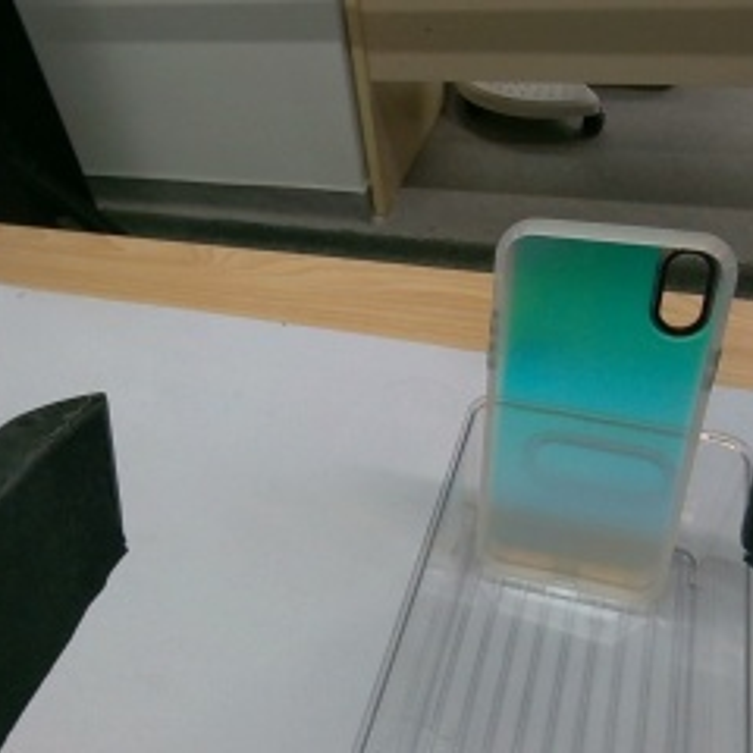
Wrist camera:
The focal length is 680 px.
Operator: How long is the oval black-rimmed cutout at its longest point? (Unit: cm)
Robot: Roughly 2.7 centimetres at its longest.
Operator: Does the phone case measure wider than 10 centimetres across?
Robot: no
